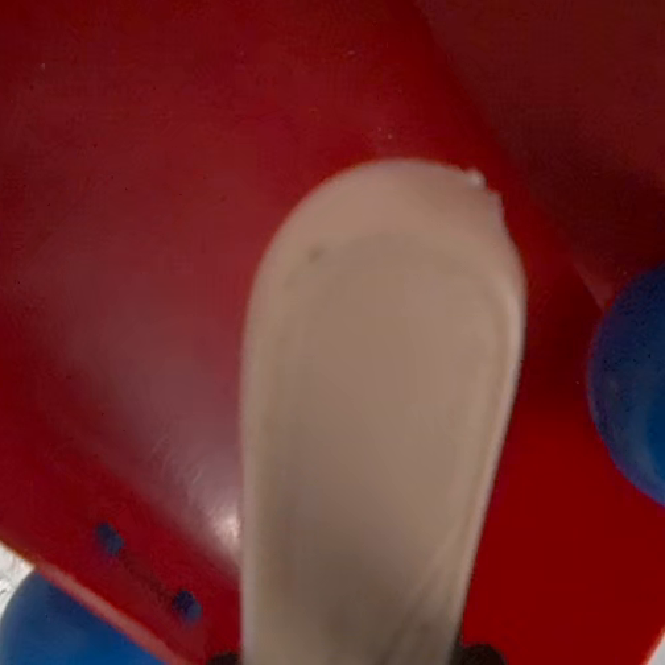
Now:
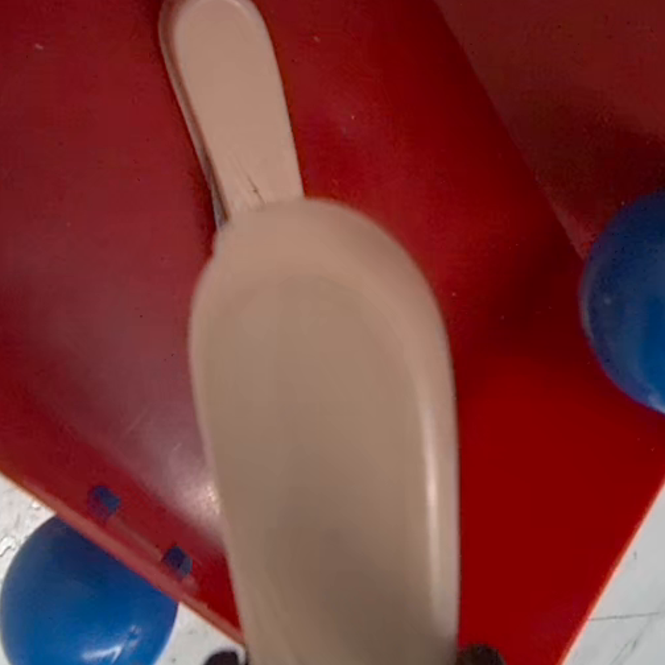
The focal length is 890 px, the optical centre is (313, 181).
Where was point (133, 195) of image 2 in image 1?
[139, 229]
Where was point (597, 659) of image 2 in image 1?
out of view
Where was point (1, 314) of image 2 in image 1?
out of view
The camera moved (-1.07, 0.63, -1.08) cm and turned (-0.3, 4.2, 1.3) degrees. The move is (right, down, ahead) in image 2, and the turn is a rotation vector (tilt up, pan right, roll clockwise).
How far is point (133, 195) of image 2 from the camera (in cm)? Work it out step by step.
Match in image 1: (139, 229)
Lens distortion: small
Corrected for the turn = (139, 229) rotated by (0.3, -4.2, -1.3) degrees = (71, 230)
Parallax in x = 71 − 133 = -62 px
Pixels from centre = 71 − 313 = -242 px
Depth = (focal length × move right − pixels from centre × move ahead) ÷ parallax = (890 × (-1.07) − (-242) × (-1.08)) ÷ (-62) = (-952.3 − 261.36) ÷ (-62) = -1213.66 ÷ (-62) = 19.6 cm
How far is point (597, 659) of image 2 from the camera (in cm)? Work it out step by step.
Match in image 1: out of view, so can't triangulate
Depth ≈ 33.3 cm
